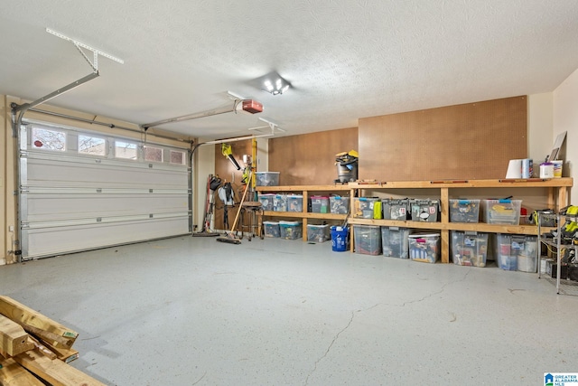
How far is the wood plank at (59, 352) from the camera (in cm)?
152.3
